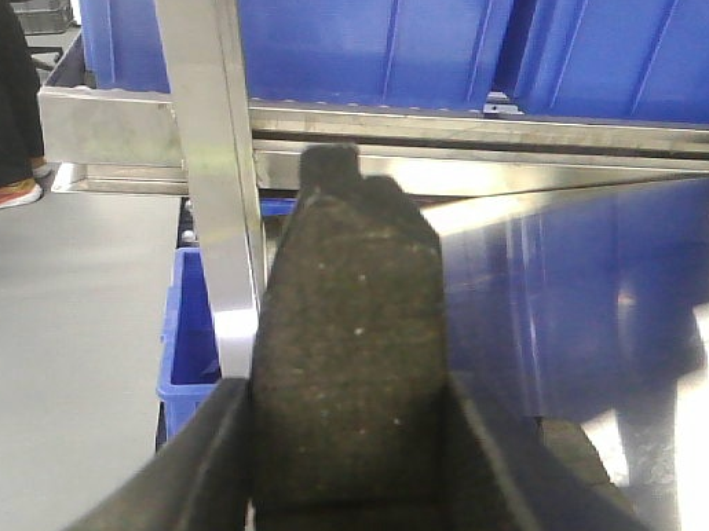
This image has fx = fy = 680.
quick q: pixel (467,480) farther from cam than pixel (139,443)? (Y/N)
N
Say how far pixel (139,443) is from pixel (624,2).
approx. 1201 mm
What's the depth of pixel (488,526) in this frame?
approx. 85 mm
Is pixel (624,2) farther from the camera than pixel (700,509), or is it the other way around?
pixel (624,2)
